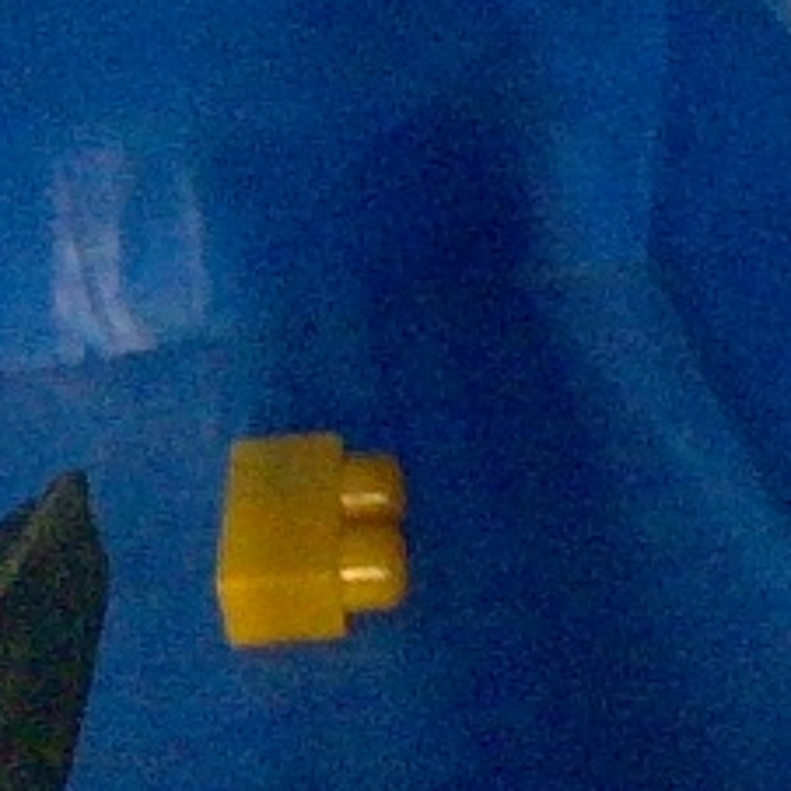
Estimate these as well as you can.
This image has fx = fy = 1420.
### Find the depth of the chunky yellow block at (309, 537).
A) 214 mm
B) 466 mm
B

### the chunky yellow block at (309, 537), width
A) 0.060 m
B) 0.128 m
A

